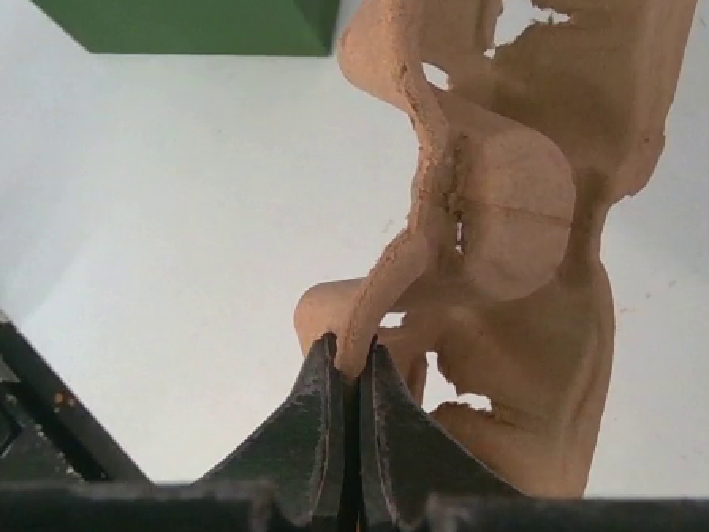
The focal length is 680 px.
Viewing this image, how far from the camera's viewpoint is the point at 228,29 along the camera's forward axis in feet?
1.58

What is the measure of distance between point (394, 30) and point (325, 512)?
0.09 metres

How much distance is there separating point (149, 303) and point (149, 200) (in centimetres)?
7.9

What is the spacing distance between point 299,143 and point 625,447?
0.955ft

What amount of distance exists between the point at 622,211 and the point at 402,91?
0.32m

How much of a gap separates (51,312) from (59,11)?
223 mm

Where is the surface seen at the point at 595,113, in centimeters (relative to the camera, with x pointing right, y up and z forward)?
(6.1, 3.8, 17.2)

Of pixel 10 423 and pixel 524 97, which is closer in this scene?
pixel 524 97

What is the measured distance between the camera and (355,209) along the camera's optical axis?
0.47 m

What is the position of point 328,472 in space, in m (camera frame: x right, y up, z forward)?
(-0.003, -0.024, 0.080)

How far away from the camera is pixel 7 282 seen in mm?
538

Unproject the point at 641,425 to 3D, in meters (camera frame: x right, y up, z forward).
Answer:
(0.164, -0.091, 0.384)

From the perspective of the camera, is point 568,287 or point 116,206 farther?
point 116,206

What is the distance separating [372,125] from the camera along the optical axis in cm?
47.5

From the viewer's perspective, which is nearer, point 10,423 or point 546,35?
point 546,35

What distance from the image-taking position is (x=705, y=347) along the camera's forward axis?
0.38 metres

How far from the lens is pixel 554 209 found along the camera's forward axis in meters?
0.15

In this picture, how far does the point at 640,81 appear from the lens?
0.545 feet

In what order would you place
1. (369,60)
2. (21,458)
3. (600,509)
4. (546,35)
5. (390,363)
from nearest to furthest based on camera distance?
(600,509), (390,363), (369,60), (546,35), (21,458)

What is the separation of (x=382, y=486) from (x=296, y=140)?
1.425ft

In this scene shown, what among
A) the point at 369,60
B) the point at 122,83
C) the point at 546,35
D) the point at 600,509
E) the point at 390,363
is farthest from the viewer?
the point at 122,83

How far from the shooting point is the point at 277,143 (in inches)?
19.46

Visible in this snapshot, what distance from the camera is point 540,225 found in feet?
0.50
